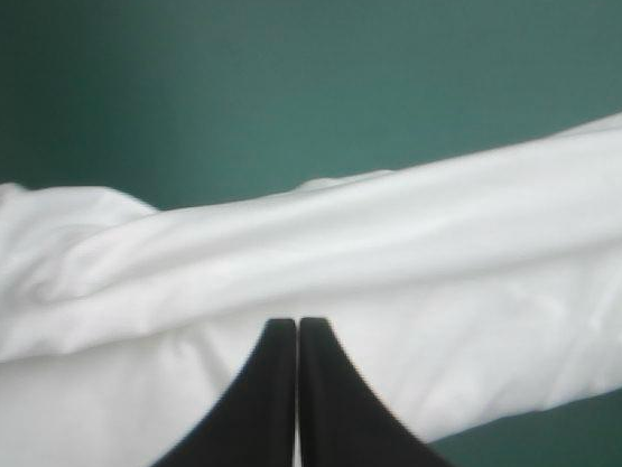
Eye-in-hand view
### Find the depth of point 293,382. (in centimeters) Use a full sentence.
The camera sees point 293,382 at a depth of 9.3 cm.

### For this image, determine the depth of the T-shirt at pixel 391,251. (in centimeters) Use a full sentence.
The T-shirt at pixel 391,251 lies at roughly 26.9 cm from the camera.

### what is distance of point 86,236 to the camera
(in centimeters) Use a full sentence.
The z-distance from the camera to point 86,236 is 25.5 cm.

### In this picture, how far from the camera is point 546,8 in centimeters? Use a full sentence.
The picture puts point 546,8 at a depth of 31.8 cm.

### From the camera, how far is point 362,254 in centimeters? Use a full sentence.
Point 362,254 has a depth from the camera of 26.7 cm.

